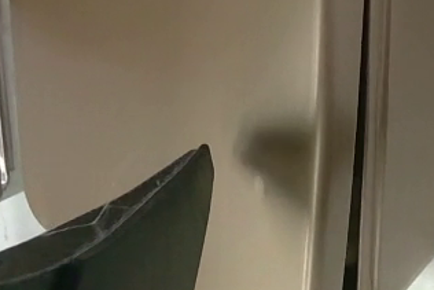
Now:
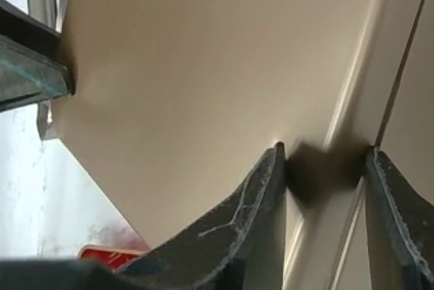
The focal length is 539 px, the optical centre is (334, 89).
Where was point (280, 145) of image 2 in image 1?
moved
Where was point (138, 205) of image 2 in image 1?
out of view
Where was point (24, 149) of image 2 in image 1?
out of view
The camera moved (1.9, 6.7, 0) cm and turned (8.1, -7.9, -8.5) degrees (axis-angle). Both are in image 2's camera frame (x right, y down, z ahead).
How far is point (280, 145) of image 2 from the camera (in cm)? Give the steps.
In image 1: it moved, so can't triangulate
Estimated depth ≈ 14.8 cm
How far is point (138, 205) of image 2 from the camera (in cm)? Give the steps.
In image 1: out of view, so can't triangulate
Estimated depth ≈ 20.8 cm
